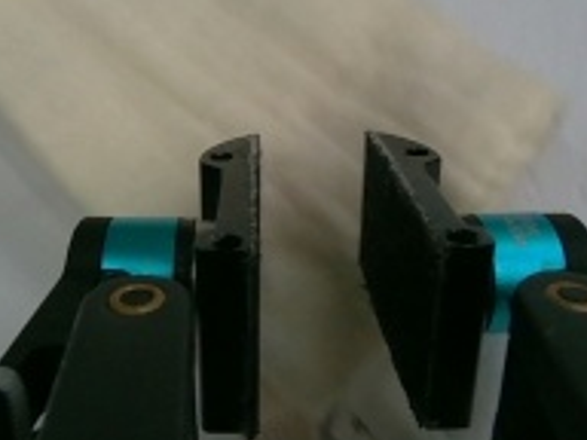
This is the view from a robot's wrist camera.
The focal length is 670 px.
Q: Give the depth of the spot at pixel [420, 38] relative to the camera.
Options: 123 millimetres | 349 millimetres | 207 millimetres | 589 millimetres
A: 123 millimetres
Q: Which of the two, the spot at pixel [444, 218] or the spot at pixel [316, 279], is further from the camera?
Options: the spot at pixel [444, 218] | the spot at pixel [316, 279]
A: the spot at pixel [316, 279]
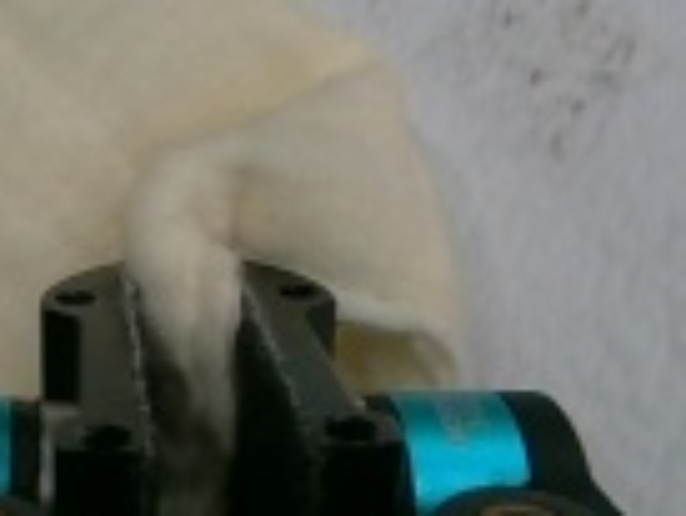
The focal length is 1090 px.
Q: Give the depth of the spot at pixel [393, 438] relative to the camera.
Options: 36 millimetres | 75 millimetres
A: 75 millimetres
Q: Which of the two, the spot at pixel [458, 263] or the spot at pixel [2, 458], is further from the camera?
Options: the spot at pixel [2, 458] | the spot at pixel [458, 263]
A: the spot at pixel [458, 263]
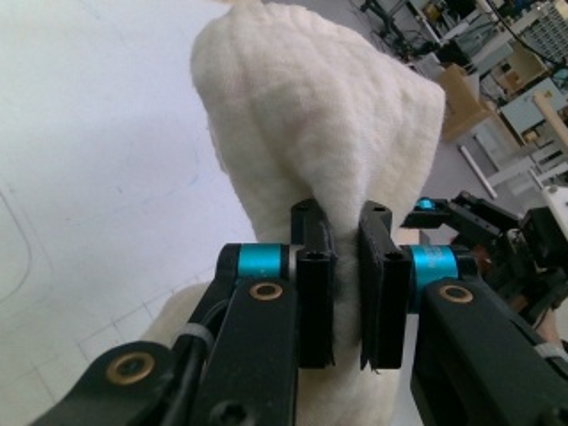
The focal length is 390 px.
Q: Give the depth of the cloth at [315, 134] relative to the camera.
Options: 46 millimetres | 24 millimetres | 90 millimetres
A: 90 millimetres
Q: Which of the two, the spot at pixel [54, 41] or the spot at pixel [27, 270], is further from the camera?
Options: the spot at pixel [54, 41] | the spot at pixel [27, 270]
A: the spot at pixel [54, 41]
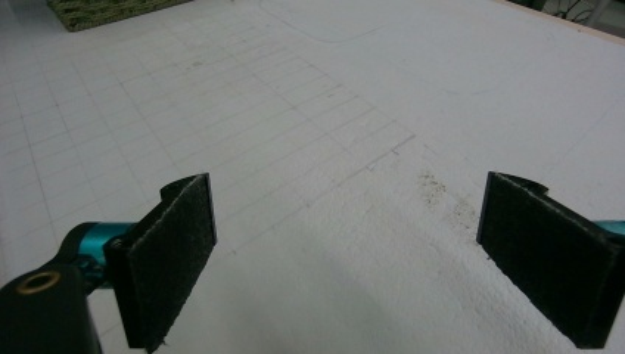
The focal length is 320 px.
Q: Give the depth of the spot at pixel [64, 142] relative to the camera.
Options: 374 millimetres | 220 millimetres
A: 220 millimetres
Q: Which of the two, the spot at pixel [221, 216] or the spot at pixel [360, 24], is further from the camera?
Options: the spot at pixel [221, 216] | the spot at pixel [360, 24]
A: the spot at pixel [360, 24]
